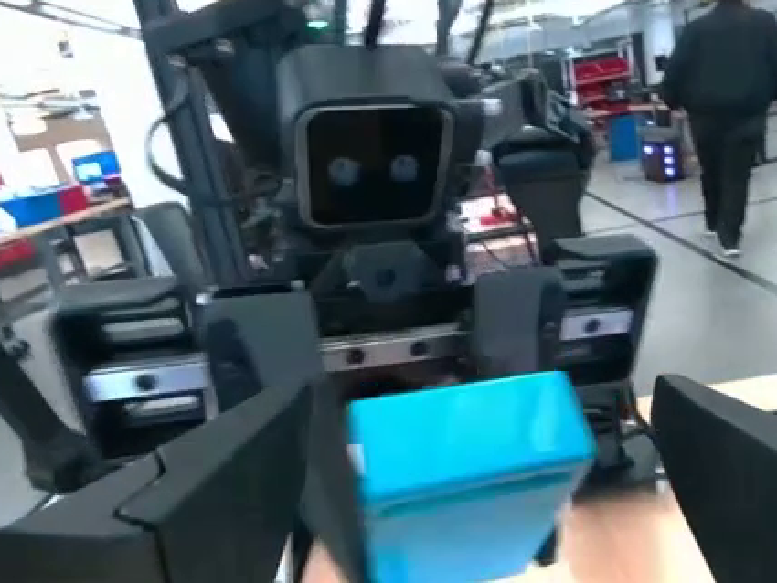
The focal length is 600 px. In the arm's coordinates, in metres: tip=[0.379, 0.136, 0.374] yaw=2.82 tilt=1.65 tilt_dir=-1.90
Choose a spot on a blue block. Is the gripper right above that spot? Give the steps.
Blue block: at (476, 450)
Spot straight below the gripper: (517, 534)
Offset right in the image ≈ -0.004 m
Offset up in the image ≈ -0.019 m, after correcting for the viewing angle (in raw pixels, the point is above the landing spot)
Image right, in the arm's axes = (cos(yaw), sin(yaw)) = (cos(2.82), sin(2.82)) = (-0.949, 0.316)
Image up, in the arm's axes = (-sin(yaw), cos(yaw)) = (-0.316, -0.949)
Move = offset right × image right + offset up × image up = -0.004 × (-0.949, 0.316) + (-0.019) × (-0.316, -0.949) = (0.010, 0.017) m
New position = tip + move = (0.379, 0.136) + (0.010, 0.017) = (0.389, 0.153) m
Distance to move = √(0.010² + 0.017²) = 0.01972 m
Lined up (within 0.02 m)? 0.01972 < 0.02, so yes
